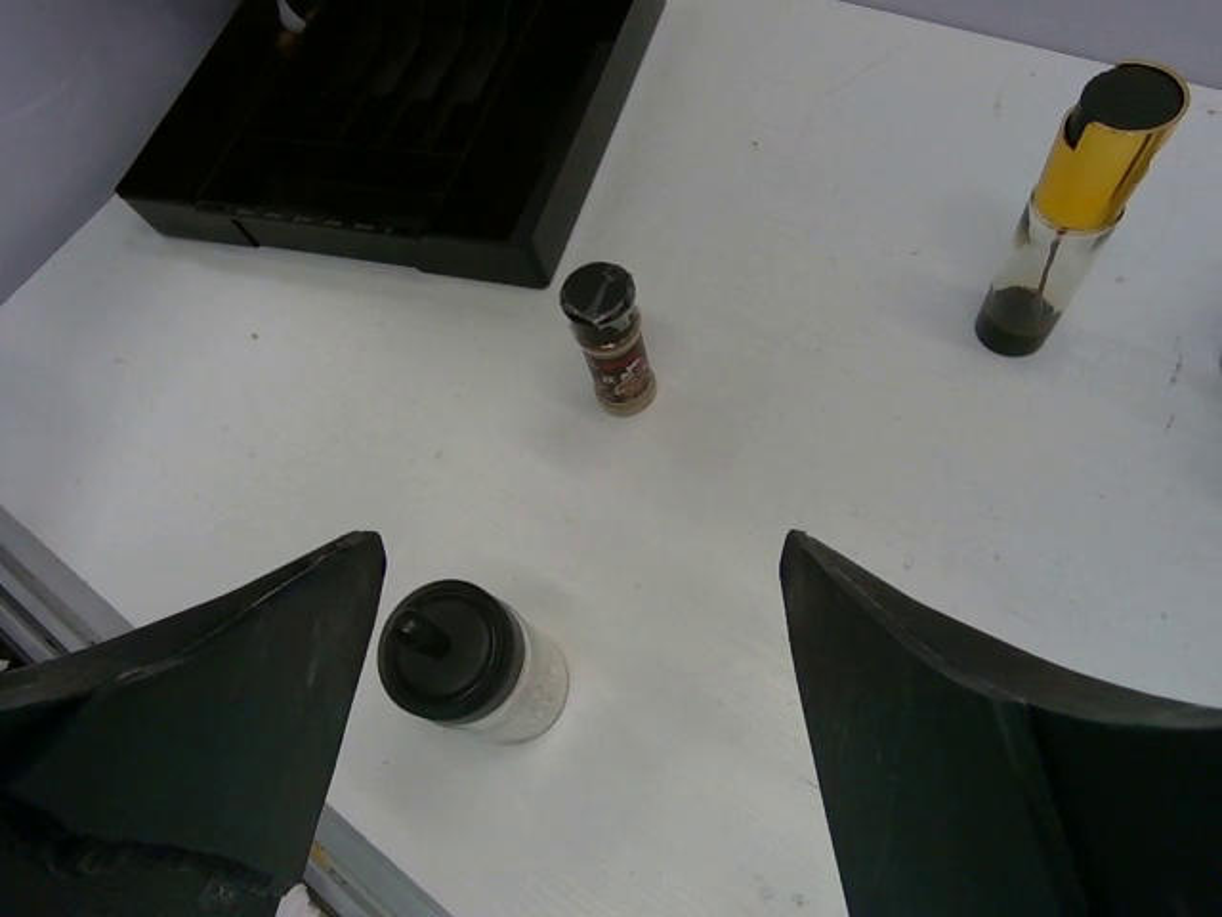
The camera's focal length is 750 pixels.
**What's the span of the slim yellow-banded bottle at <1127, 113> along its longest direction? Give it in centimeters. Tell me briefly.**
Roughly 16.8 cm at its longest.

